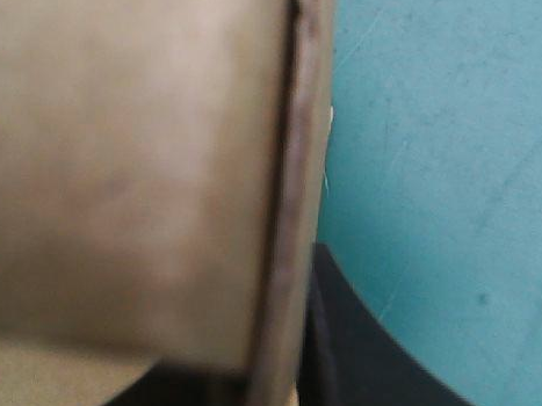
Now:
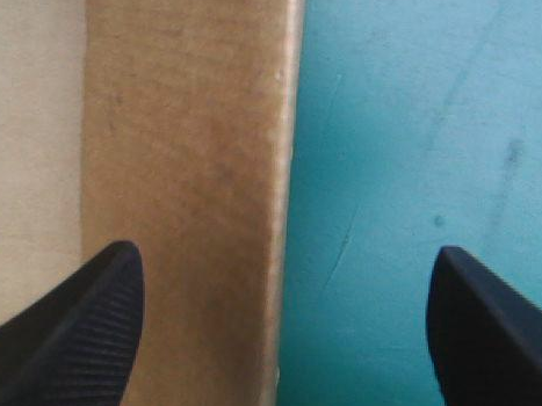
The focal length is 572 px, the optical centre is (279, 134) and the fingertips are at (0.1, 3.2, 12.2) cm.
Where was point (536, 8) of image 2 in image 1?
out of view
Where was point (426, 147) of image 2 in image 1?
[480, 224]
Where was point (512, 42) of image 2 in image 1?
out of view
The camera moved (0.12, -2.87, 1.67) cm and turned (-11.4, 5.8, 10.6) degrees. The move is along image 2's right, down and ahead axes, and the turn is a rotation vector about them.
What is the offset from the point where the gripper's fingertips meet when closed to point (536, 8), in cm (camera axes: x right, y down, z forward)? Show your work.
Match in image 1: out of view, so can't triangulate
Estimated depth ≈ 21.1 cm
Right of the camera = (x - centre x) · depth / focal length = (536 - 279) · 21.1 / 572 = 9.5 cm
Down from the camera = (y - centre y) · depth / focal length = (8 - 134) · 21.1 / 572 = -4.6 cm
From the fingertips = (right, down, depth) - fingertips = (9.5, -4.6, 21.1) - (0.1, 3.2, 12.2) = (9.4, -7.8, 8.9) cm
Between the fingers? no
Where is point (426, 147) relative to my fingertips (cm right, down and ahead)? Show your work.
Match in image 1: (480, 224)
Lens distortion: small
Corrected for the turn = (480, 224) rotated by (11.4, -5.8, -10.6) degrees = (418, 77)
Disparity in y = 77 - 147 = -70 px
Pixels from centre = 77 - 134 = -57 px
Depth = (focal length · move down - pixels from centre · move ahead) / disparity = (572 · (-2.87) - (-57) · 1.67) / (-70) = (-1641.64 - (-95.19)) / (-70) = -1546.45 / (-70) = 22.1 cm
Right of the camera = (x - centre x) · depth / focal length = (426 - 279) · 22.1 / 572 = 5.7 cm
Down from the camera = (y - centre y) · depth / focal length = (147 - 134) · 22.1 / 572 = 0.5 cm
From the fingertips = (right, down, depth) - fingertips = (5.7, 0.5, 22.1) - (0.1, 3.2, 12.2) = (5.6, -2.7, 9.9) cm
Between the fingers? no
